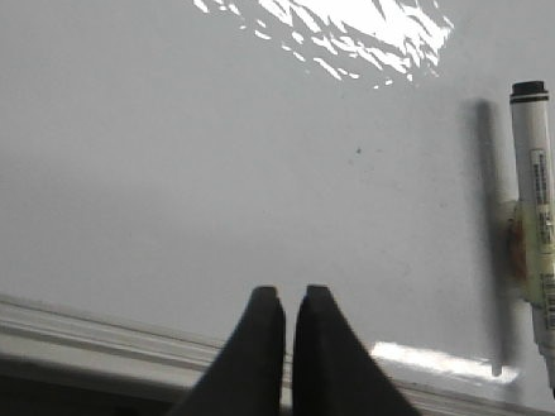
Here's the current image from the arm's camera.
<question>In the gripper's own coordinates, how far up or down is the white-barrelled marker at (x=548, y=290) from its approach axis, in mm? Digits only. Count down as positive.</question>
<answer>76</answer>
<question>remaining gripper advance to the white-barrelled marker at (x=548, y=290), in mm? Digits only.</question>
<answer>131</answer>
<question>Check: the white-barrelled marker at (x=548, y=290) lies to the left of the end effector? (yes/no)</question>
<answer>no</answer>
